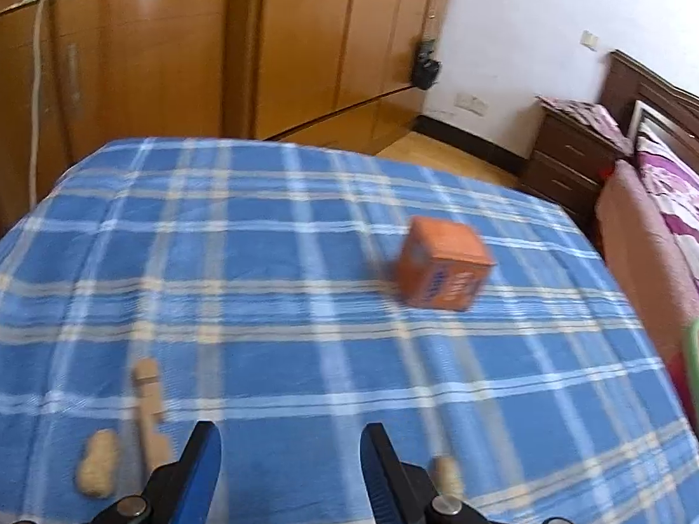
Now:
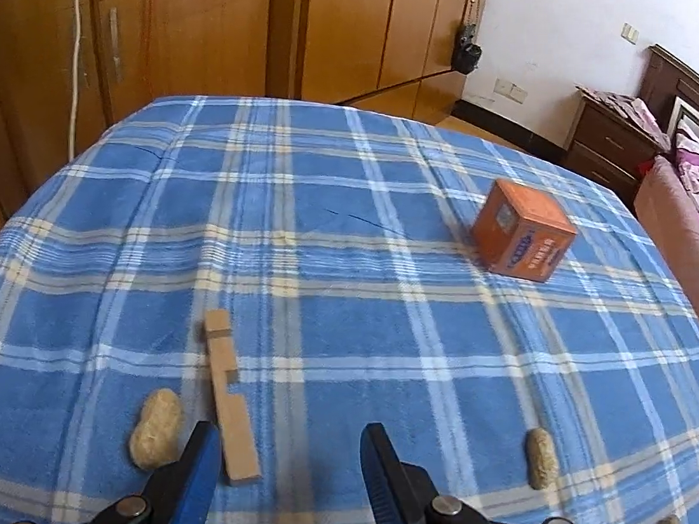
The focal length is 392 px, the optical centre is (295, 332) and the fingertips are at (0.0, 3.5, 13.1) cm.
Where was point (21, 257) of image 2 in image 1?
out of view
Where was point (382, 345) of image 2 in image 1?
[294, 384]
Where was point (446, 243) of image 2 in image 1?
[365, 281]
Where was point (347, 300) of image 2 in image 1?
[264, 343]
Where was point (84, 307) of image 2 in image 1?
[39, 356]
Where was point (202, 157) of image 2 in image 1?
[144, 207]
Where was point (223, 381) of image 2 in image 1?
[152, 422]
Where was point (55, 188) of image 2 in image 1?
[14, 242]
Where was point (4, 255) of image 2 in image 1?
out of view
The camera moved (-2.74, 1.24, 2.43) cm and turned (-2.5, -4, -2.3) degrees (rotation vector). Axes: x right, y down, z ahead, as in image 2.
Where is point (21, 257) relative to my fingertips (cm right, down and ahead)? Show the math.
Same point in image 1: out of view, so can't triangulate
Depth: about 17.6 cm
Right of the camera: about -15.2 cm
Down from the camera: about -4.2 cm
Offset = (right, down, depth) - fingertips = (-15.2, -4.2, 17.6) - (0.0, 3.5, 13.1) = (-15.2, -7.7, 4.5) cm
Would the fingertips close on that exact spot? no
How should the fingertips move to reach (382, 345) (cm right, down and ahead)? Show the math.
Same point in image 1: (294, 384)
Lens distortion: small
Without the rotation = (294, 384) rotated by (2.5, 4, 2.3) degrees = (320, 367)
Shift in x = 320 - 382 = -62 px
Pixels from centre = 320 - 295 = 25 px
Depth = (focal length * move right - pixels from centre * move ahead) / shift = (392 * (-2.74) - 25 * 2.43) / (-62) = (-1074.08 - 60.75) / (-62) = -1134.83 / (-62) = 18.3 cm
Right of the camera = (x - centre x) * depth / focal length = (382 - 295) * 18.3 / 392 = 4.1 cm
Down from the camera = (y - centre y) * depth / focal length = (345 - 332) * 18.3 / 392 = 0.6 cm
Offset = (right, down, depth) - fingertips = (4.1, 0.6, 18.3) - (0.0, 3.5, 13.1) = (4.1, -2.9, 5.2) cm
Would the fingertips close on that exact spot? no
